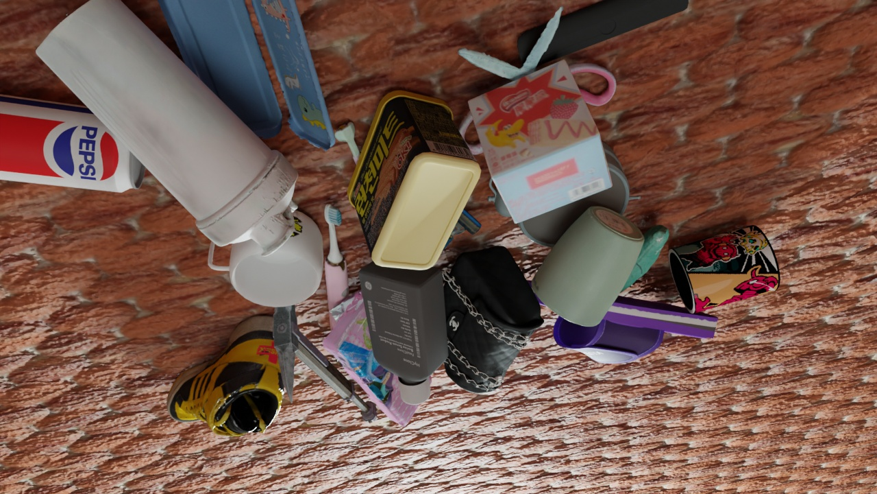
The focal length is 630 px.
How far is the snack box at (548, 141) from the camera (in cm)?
55.0
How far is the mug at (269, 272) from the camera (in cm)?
65.6
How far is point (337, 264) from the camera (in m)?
0.711
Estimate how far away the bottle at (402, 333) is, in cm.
71.1
